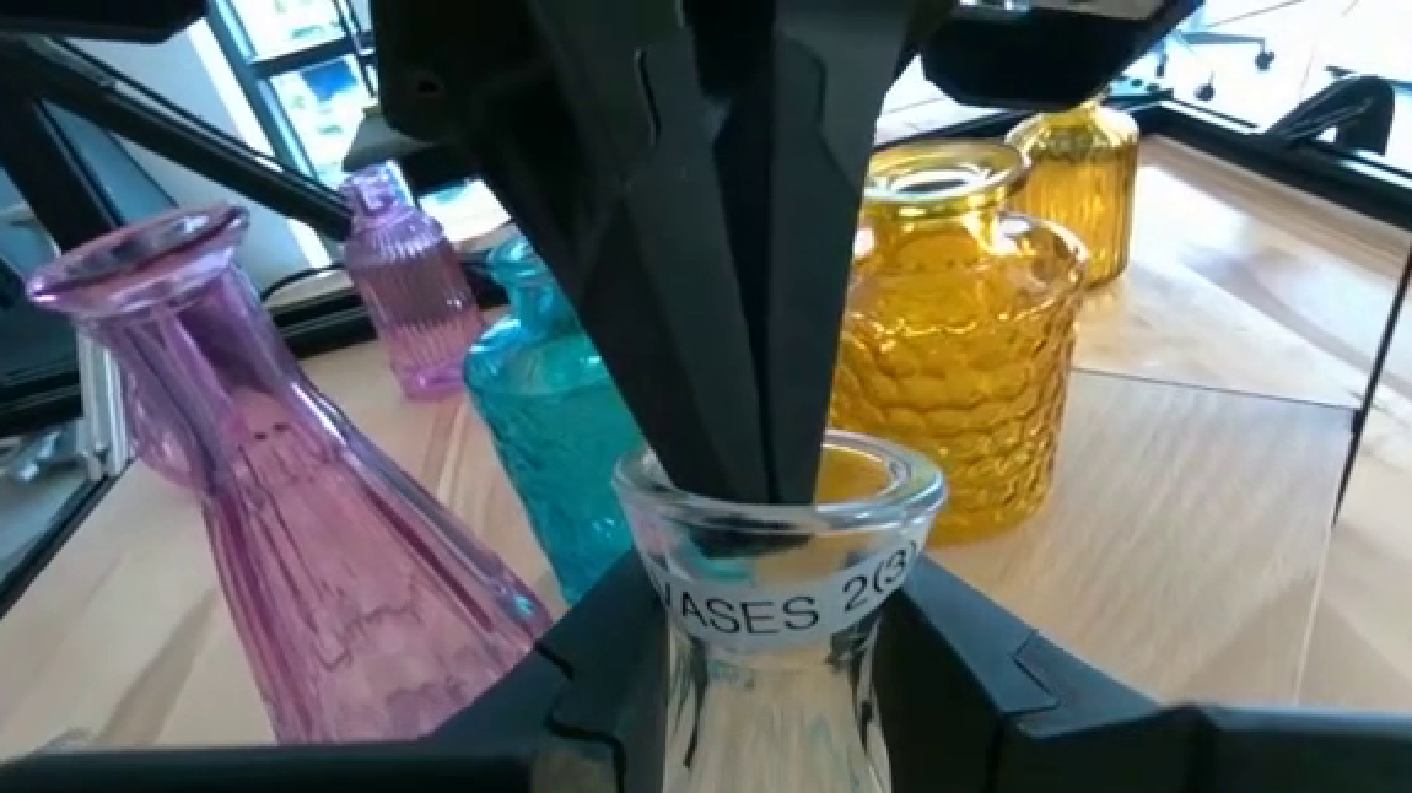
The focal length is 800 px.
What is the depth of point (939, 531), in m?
0.227
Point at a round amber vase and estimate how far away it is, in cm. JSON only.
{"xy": [956, 342], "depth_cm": 19.0}
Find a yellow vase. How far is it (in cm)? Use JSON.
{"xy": [1076, 143], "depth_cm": 37.9}
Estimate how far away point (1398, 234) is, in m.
0.384
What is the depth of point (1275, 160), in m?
0.457
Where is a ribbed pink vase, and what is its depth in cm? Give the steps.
Location: (401, 256)
Endpoints: (361, 173), (458, 388)
Span in the image = sqrt((458 - 361)^2 + (388 - 173)^2) = 236 px
Actual span ≈ 13.2 cm
Distance from the camera = focal length * actual span / span in the image = 800 * 13.2 / 236 = 44.7 cm
